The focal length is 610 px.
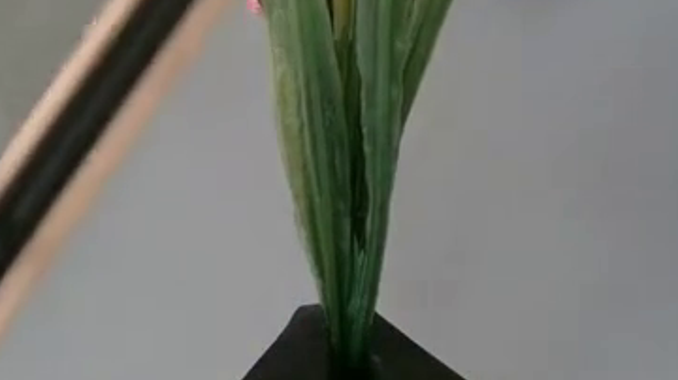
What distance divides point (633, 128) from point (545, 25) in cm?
7.0

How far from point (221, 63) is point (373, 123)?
0.27 m

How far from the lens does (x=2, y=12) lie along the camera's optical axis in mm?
1401

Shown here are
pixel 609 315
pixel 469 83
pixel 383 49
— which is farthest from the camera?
pixel 469 83

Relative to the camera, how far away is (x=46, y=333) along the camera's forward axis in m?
0.31

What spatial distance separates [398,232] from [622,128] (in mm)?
122

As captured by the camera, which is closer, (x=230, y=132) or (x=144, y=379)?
(x=144, y=379)

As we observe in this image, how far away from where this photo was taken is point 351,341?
0.291 feet

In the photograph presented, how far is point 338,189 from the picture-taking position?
0.09m

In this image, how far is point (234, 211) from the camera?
319mm

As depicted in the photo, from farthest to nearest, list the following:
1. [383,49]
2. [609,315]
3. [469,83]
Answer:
[469,83] > [609,315] > [383,49]

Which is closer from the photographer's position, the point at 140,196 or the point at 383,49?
the point at 383,49

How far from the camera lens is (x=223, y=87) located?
0.34m

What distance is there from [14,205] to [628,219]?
1.025 feet

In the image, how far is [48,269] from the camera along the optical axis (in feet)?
1.03

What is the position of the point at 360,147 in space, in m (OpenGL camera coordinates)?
(0.003, 0.006, -0.092)

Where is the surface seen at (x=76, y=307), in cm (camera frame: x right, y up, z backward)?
(-14.0, -6.2, -30.9)

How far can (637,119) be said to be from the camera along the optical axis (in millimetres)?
319

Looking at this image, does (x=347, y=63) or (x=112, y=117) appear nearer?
(x=347, y=63)

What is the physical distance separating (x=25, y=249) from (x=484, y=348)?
0.808 ft

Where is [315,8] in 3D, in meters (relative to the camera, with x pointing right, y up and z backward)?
(-0.004, 0.025, -0.087)

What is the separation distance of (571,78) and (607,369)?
0.476ft

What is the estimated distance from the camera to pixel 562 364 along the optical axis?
0.29 m
